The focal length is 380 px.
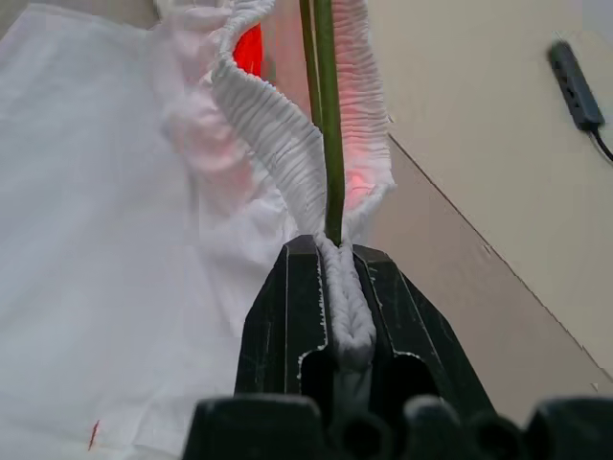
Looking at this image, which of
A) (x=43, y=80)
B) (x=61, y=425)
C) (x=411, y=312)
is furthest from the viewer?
(x=43, y=80)

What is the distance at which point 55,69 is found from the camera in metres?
0.247

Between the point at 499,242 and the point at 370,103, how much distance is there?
0.242m

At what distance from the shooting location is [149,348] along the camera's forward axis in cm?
19.6

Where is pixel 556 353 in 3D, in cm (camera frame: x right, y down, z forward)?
(19.1, 9.3, 28.3)

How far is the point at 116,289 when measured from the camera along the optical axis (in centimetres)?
20.4

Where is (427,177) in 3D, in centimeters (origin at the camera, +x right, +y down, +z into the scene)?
(10.6, -4.4, 32.1)

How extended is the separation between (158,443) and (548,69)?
1.856 feet

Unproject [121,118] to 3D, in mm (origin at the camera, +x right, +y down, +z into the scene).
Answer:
(-118, -73, 245)

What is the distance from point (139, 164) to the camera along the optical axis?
0.772ft

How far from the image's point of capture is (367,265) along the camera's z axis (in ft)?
0.243

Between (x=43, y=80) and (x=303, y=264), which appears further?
(x=43, y=80)

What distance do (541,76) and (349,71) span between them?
1.519 ft

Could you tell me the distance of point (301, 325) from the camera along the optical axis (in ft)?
0.197

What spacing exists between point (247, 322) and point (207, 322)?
0.152m

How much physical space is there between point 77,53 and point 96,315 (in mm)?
183

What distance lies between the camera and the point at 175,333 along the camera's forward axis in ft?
0.665

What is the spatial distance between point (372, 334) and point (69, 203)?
0.213m

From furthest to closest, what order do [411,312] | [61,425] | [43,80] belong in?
[43,80], [61,425], [411,312]

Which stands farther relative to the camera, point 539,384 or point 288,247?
point 539,384

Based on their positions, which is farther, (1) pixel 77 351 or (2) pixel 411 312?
(1) pixel 77 351

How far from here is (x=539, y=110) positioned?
1.398 feet

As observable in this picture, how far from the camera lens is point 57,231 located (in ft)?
0.682
